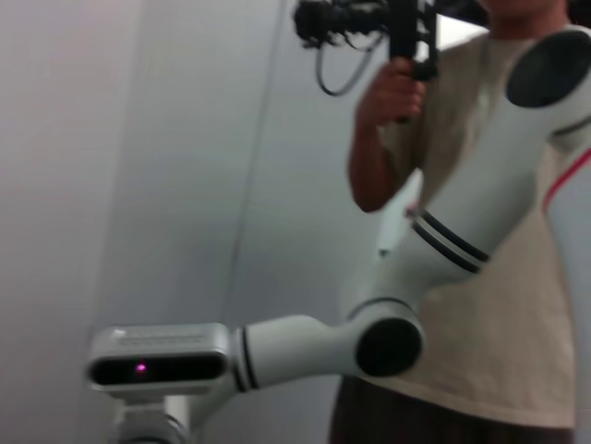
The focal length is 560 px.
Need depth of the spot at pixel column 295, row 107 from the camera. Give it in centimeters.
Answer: 145.1
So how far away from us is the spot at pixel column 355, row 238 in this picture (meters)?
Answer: 1.588
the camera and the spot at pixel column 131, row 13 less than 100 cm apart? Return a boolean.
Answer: true
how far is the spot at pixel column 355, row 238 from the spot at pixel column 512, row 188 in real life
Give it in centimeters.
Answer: 112.0
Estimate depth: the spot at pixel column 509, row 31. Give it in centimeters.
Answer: 77.4
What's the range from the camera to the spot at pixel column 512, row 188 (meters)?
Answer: 0.470
